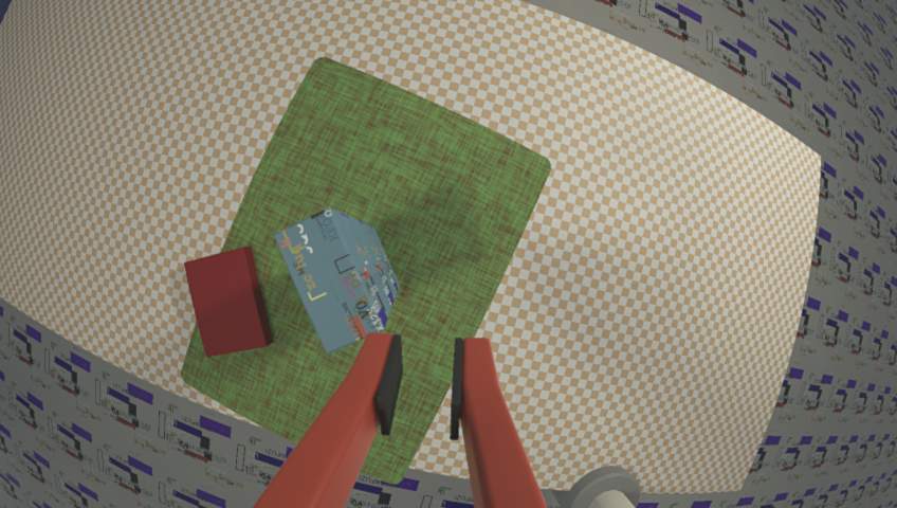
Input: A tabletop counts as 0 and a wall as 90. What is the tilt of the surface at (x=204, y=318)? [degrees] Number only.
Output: 0
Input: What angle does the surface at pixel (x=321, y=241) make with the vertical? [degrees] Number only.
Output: 90
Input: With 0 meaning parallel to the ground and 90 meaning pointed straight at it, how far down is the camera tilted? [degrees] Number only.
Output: 85
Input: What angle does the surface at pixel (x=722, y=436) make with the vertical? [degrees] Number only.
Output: 90
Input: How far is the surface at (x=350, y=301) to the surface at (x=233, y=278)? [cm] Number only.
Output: 23
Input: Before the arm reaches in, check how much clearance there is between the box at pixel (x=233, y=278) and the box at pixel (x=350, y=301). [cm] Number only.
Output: 9
